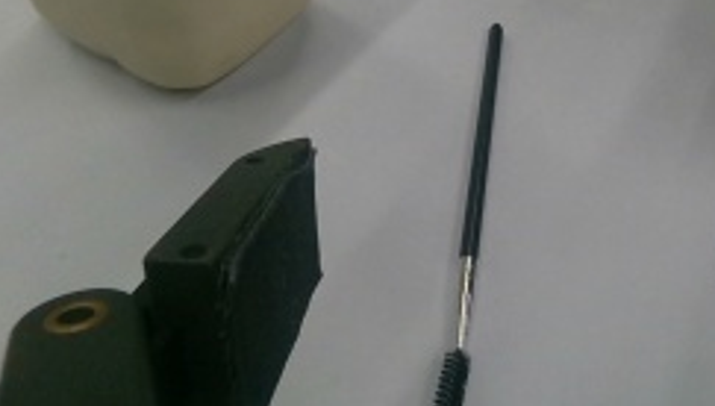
I want to know how far pixel (469, 245) is from the camera. Use centimeters. Return JSON.
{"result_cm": 20}
Depth difference? pixel (604, 280) vs. pixel (57, 316). Use centimeters. Return JSON.
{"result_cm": 12}
what is distance of pixel (525, 222) to the camera
Use centimeters. Return JSON.
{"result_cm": 21}
So is pixel (536, 75) further from the camera than 40 cm, would you say? Return JSON.
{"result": false}
Distance of pixel (104, 372) from the lens in centimeters? Return JSON.
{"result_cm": 7}
What's the z-distance of pixel (407, 136) from the camera in centimeters? Return JSON.
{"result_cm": 23}
